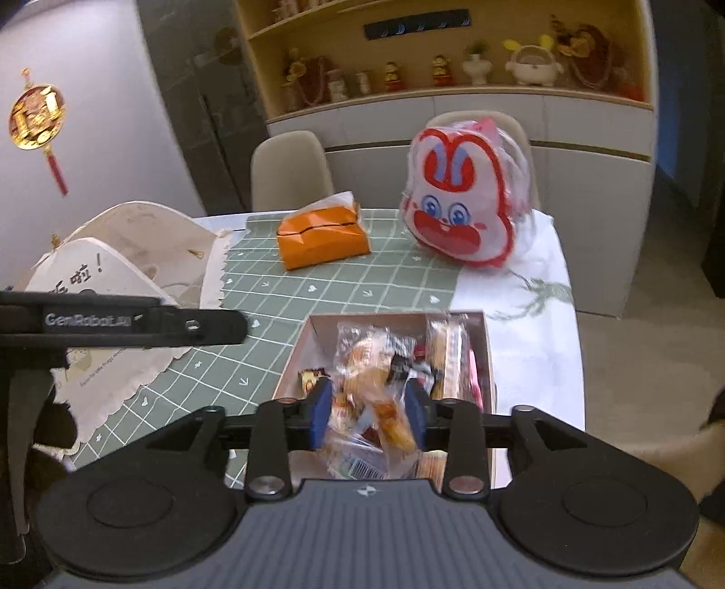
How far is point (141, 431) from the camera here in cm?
36.9

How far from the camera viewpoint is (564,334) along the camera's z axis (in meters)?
0.35

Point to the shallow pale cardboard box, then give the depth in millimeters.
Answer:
[299,354], 360 millimeters

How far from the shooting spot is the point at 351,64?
132.2 cm

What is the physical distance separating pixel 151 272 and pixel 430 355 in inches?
25.78

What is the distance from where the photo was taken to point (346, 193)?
568mm

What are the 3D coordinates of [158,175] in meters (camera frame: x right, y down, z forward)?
(-1.338, -0.840, 1.756)

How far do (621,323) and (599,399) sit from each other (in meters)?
0.46

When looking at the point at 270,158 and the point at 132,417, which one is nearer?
the point at 132,417

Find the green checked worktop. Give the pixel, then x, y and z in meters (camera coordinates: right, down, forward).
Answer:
(354, 281), at (-0.020, -0.039, 0.534)

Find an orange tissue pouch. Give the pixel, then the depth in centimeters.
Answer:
[322,238], 56.4 centimeters

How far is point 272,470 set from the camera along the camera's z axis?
63 millimetres

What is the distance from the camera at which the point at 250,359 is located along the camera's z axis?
44.4 cm

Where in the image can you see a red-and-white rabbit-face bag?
(462, 211)

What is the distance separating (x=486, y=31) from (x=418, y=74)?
0.38 metres

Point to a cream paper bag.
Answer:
(118, 290)

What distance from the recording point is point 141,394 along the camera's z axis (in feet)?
1.40

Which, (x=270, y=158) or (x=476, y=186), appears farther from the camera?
(x=270, y=158)

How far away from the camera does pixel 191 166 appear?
1.88 metres

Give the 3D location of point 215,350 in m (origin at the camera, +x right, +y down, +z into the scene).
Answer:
(-0.229, 0.067, 0.471)

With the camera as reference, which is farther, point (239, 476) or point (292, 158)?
point (292, 158)

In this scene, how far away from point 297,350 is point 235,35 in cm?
171.5
